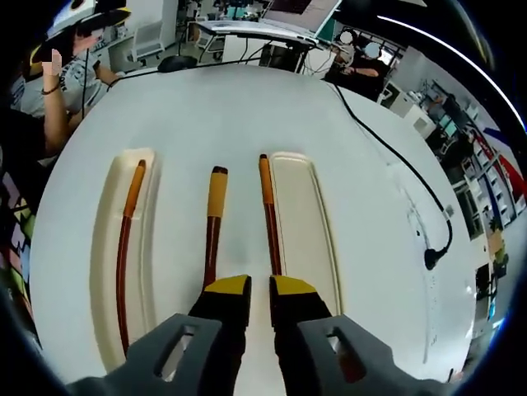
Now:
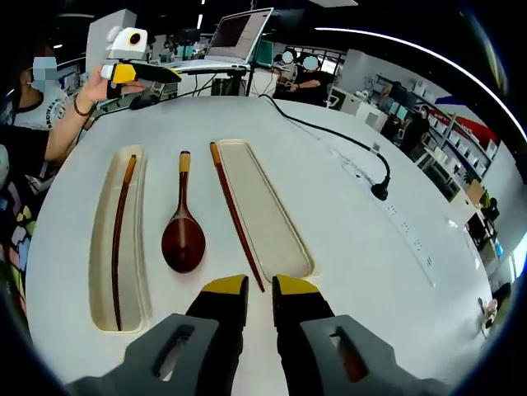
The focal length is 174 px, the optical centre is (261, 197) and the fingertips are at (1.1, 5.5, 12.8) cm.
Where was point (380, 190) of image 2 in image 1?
[431, 259]
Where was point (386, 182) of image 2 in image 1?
[441, 254]
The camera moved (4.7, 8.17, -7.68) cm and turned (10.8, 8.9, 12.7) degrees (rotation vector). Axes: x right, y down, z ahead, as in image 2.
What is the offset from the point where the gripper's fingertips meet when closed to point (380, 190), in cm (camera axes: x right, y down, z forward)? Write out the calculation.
Match in image 1: (431, 259)
Lens distortion: too large to triangulate
Estimated depth: about 26.0 cm
Right of the camera: about 21.3 cm
Down from the camera: about -1.1 cm
From the fingertips = (right, down, depth) - fingertips = (21.3, -1.1, 26.0) - (1.1, 5.5, 12.8) = (20.2, -6.6, 13.2) cm
Between the fingers? no
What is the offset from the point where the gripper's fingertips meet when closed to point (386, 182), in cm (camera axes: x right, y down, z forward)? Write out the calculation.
Match in image 1: (441, 254)
Lens distortion: too large to triangulate
Estimated depth: about 25.0 cm
Right of the camera: about 22.3 cm
Down from the camera: about -2.6 cm
From the fingertips = (right, down, depth) - fingertips = (22.3, -2.6, 25.0) - (1.1, 5.5, 12.8) = (21.2, -8.1, 12.2) cm
Between the fingers? no
